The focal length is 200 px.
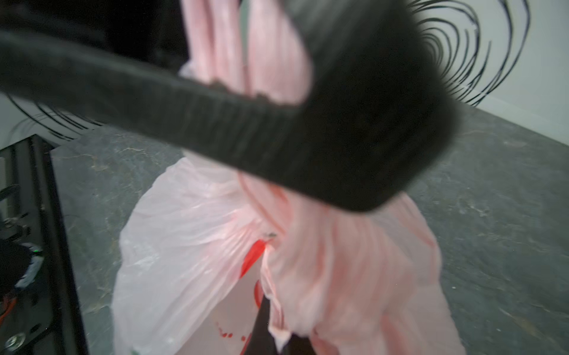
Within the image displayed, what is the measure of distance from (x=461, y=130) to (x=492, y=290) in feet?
0.828

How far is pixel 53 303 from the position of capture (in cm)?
24.4

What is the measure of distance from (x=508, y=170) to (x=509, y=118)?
0.163 meters

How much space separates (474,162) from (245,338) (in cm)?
42.2

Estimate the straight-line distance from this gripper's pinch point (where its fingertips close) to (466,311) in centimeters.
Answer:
26.4

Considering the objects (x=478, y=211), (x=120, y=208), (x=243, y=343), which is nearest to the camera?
(x=243, y=343)

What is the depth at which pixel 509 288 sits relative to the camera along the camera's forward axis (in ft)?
0.765

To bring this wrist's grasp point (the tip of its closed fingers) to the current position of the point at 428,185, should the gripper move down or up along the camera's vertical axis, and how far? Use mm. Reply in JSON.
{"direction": "up", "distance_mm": 38}

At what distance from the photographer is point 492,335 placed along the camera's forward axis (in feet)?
0.693

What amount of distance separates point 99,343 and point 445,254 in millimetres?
431

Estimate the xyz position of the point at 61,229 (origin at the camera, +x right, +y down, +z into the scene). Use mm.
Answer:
(-339, 77, 309)

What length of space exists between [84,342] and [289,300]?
0.306 meters

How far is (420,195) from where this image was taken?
0.305m

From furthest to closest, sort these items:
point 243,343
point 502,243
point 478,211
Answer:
1. point 478,211
2. point 502,243
3. point 243,343

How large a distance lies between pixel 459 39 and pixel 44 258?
798mm

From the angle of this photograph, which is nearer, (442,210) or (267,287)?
(267,287)

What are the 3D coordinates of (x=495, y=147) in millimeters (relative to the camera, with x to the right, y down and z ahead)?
(378, -48, 347)

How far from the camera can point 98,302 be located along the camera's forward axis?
0.251 m

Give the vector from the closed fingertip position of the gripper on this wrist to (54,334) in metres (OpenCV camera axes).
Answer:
(-0.263, 0.123, 0.138)

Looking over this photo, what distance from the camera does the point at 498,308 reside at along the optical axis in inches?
8.80

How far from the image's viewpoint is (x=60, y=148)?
16.10 inches

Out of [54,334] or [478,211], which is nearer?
[54,334]

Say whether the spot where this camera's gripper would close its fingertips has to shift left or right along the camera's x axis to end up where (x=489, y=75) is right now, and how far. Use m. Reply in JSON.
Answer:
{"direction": "right", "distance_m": 0.424}

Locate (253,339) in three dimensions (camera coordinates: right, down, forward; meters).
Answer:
(-0.008, 0.047, 0.061)

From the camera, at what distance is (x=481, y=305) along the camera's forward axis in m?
0.226

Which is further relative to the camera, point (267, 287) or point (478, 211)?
point (478, 211)

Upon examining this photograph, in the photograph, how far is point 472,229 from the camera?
0.896 feet
